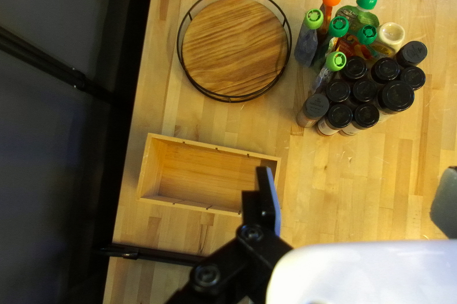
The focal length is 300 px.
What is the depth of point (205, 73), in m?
0.640
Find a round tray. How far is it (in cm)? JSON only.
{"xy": [233, 40], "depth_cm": 64.2}
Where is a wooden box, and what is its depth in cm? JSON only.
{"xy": [197, 173], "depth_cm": 63.9}
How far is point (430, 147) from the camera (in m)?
0.619
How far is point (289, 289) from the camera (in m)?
0.071
